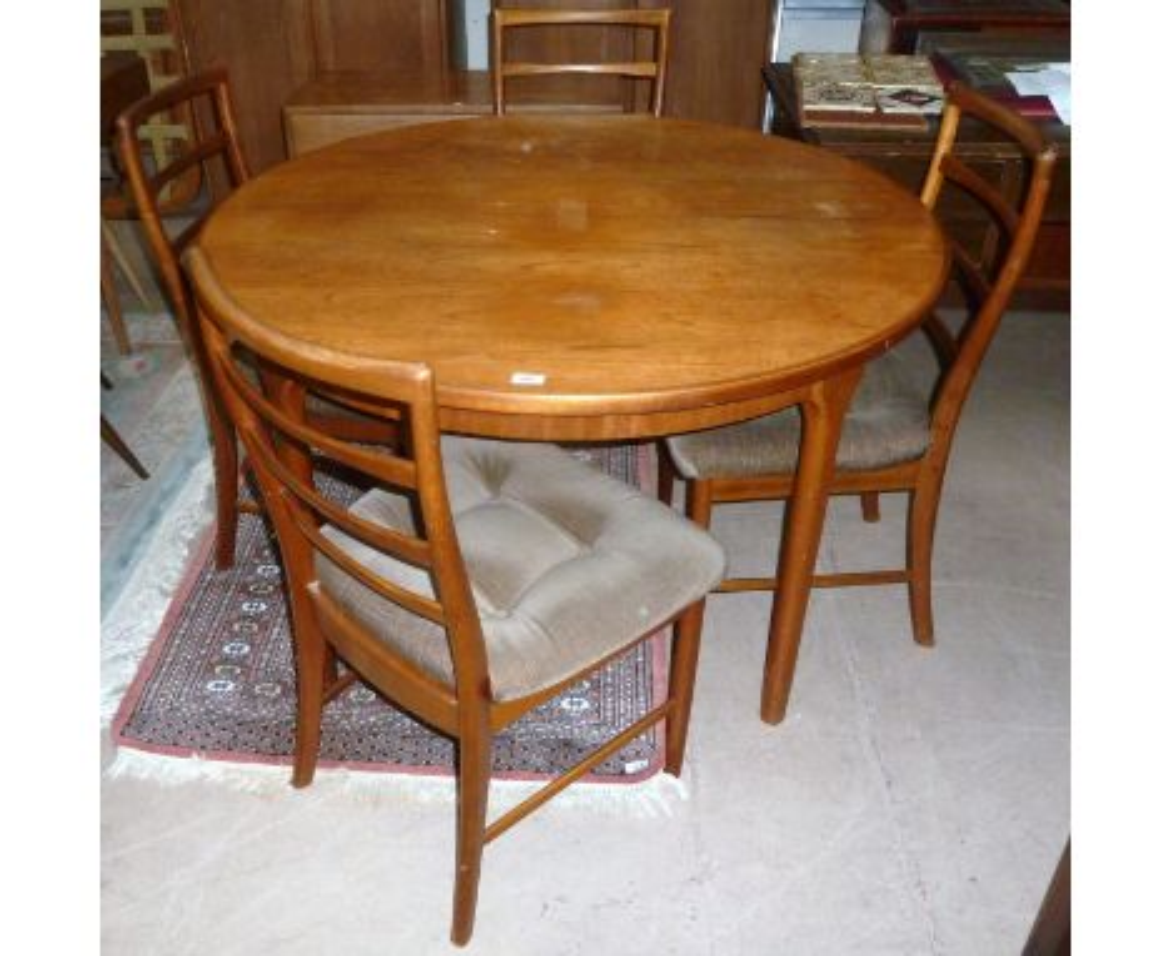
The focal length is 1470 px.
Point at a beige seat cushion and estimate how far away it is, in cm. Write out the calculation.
Position in the image: (534, 566)
Edges: (319, 571), (719, 561)
Span in pixels = sqrt((719 - 319)**2 + (571 - 561)**2) = 400 px
Actual span ~ 55.3 cm
Distance from the camera = focal length * actual span / span in pixels = 1470 * 55.3 / 400 = 203.2 cm
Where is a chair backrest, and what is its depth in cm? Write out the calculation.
Position in the image: (364, 466)
Edges: (198, 251), (484, 696)
Span in pixels = sqrt((484 - 198)**2 + (696 - 251)**2) = 529 px
Actual span ~ 63.5 cm
Distance from the camera = focal length * actual span / span in pixels = 1470 * 63.5 / 529 = 176.5 cm
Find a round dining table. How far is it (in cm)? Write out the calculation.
Position in the image: (596, 281)
Edges: (213, 213), (904, 334)
Span in pixels = sqrt((904 - 213)**2 + (334 - 213)**2) = 702 px
Actual span ~ 102.2 cm
Distance from the camera = focal length * actual span / span in pixels = 1470 * 102.2 / 702 = 214.0 cm
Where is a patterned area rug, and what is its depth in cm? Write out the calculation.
Position in the image: (364, 732)
Edges: (138, 671), (659, 701)
Span in pixels = sqrt((659 - 138)**2 + (701 - 671)**2) = 522 px
Actual span ~ 87.3 cm
Distance from the camera = focal length * actual span / span in pixels = 1470 * 87.3 / 522 = 245.8 cm
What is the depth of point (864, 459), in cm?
233.0
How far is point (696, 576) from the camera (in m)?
2.03
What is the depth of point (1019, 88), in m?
3.04
